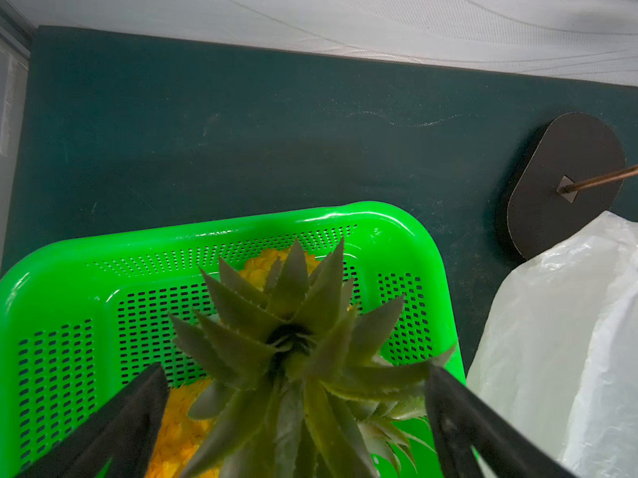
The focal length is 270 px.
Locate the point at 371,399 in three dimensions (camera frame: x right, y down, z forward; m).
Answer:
(0.018, 0.054, 0.101)

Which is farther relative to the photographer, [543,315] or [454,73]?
[454,73]

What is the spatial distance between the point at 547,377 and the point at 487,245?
0.491 ft

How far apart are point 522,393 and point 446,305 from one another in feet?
0.365

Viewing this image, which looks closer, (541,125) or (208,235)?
(208,235)

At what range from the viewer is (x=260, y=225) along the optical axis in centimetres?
22.7

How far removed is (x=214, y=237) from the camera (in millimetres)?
220

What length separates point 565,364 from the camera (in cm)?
25.9

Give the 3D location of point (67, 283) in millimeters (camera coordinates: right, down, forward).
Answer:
(-220, 36, 215)

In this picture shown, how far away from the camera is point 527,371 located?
0.896ft

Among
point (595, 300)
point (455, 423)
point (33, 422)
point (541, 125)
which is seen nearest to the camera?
point (455, 423)

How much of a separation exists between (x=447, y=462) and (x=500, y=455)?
27 millimetres

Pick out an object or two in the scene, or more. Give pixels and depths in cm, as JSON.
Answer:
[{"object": "green basket", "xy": [205, 225], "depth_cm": 21.7}]

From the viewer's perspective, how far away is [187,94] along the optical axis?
1.033 feet

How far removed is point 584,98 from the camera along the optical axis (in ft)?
1.338

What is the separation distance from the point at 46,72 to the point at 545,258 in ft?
1.948

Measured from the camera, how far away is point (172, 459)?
186 mm

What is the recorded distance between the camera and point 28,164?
27.9 cm
